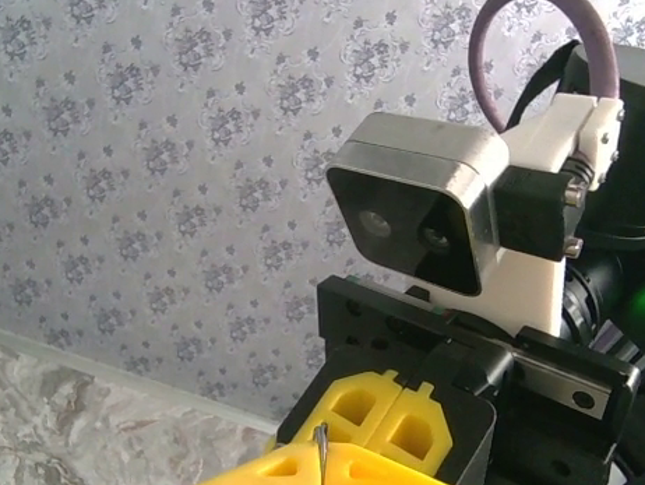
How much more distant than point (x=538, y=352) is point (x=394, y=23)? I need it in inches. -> 16.0
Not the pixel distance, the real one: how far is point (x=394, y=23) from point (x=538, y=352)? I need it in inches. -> 18.9
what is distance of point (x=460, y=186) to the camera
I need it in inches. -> 4.9
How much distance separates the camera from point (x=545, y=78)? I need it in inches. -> 8.6
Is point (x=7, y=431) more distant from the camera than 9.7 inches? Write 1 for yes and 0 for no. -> 1
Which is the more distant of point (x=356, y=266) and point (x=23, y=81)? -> point (x=356, y=266)
